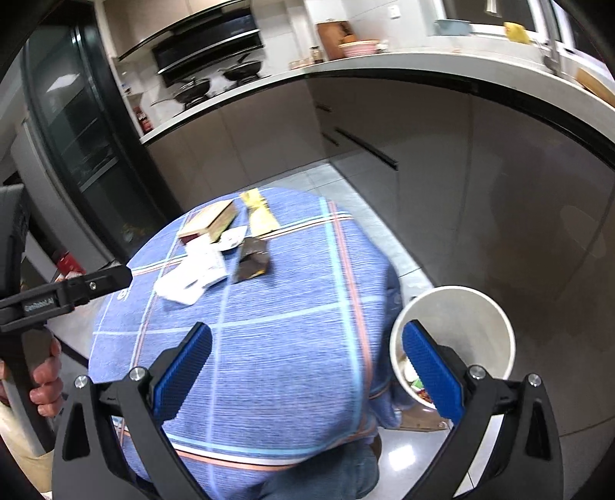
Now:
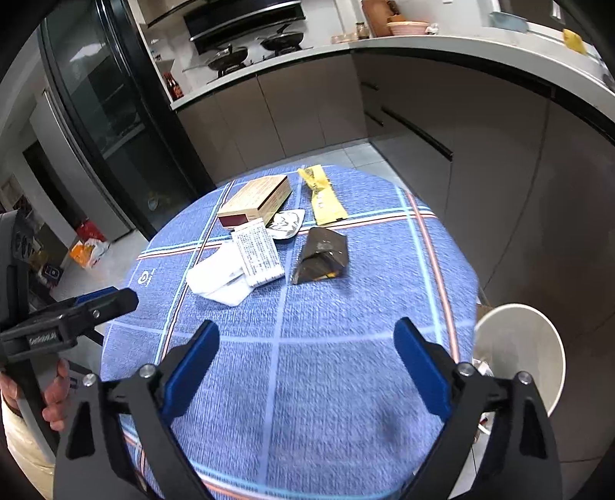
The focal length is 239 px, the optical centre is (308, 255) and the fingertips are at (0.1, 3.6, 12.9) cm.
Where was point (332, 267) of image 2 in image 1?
[259, 265]
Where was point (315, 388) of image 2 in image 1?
[247, 358]
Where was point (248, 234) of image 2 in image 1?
[200, 249]
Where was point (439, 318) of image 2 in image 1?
[346, 296]
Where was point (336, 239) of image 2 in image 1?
[260, 243]
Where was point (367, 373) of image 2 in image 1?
[285, 343]
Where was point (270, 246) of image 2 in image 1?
[217, 256]
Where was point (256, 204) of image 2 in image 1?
[206, 225]
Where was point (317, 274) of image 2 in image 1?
[250, 273]
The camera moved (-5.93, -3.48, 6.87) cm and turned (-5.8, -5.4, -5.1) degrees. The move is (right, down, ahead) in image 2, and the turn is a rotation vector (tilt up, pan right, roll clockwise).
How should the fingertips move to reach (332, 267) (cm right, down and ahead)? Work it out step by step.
Match in image 1: (259, 265)
Lens distortion: small
Without the rotation = (259, 265) rotated by (5.8, 5.4, 5.1) degrees = (282, 237)
Parallax in x = 282 - 332 = -50 px
Pixels from centre = 282 - 308 = -26 px
Depth = (focal length * move right - pixels from centre * move ahead) / parallax = (239 * (-5.93) - (-26) * 6.87) / (-50) = (-1417.27 - (-178.62)) / (-50) = -1238.65 / (-50) = 24.8 cm
Right of the camera = (x - centre x) * depth / focal length = (332 - 308) * 24.8 / 239 = 2.5 cm
Down from the camera = (y - centre y) * depth / focal length = (267 - 255) * 24.8 / 239 = 1.2 cm
Offset = (right, down, depth) - fingertips = (2.5, 1.2, 24.8) - (0.1, 3.6, 12.9) = (2.4, -2.4, 11.9) cm
Would closing now pinch that exact spot? no
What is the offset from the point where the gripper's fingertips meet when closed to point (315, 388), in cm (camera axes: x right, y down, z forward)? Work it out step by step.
Match in image 1: (247, 358)
Lens distortion: too large to triangulate
Depth: about 18.7 cm
Right of the camera: about 0.6 cm
Down from the camera: about 11.8 cm
Offset = (right, down, depth) - fingertips = (0.6, 11.8, 18.7) - (0.1, 3.6, 12.9) = (0.5, 8.2, 5.8) cm
Would closing now pinch that exact spot? no
